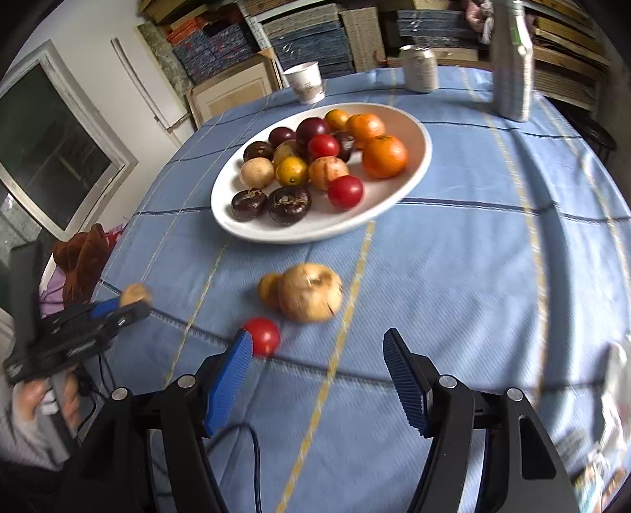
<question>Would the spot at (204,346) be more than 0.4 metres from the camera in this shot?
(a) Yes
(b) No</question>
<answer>(b)</answer>
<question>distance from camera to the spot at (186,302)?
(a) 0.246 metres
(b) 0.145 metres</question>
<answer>(a)</answer>
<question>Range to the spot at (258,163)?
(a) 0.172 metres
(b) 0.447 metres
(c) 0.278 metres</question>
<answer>(c)</answer>
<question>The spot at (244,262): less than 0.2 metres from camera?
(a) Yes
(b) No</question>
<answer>(b)</answer>
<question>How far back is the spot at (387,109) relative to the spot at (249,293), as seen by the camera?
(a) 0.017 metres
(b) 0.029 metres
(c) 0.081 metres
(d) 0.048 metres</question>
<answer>(d)</answer>
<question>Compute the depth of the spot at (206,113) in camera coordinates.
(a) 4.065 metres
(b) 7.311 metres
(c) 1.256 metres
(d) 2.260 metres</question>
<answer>(c)</answer>
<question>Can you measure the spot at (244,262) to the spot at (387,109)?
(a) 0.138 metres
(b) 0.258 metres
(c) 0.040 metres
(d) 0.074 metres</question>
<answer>(b)</answer>
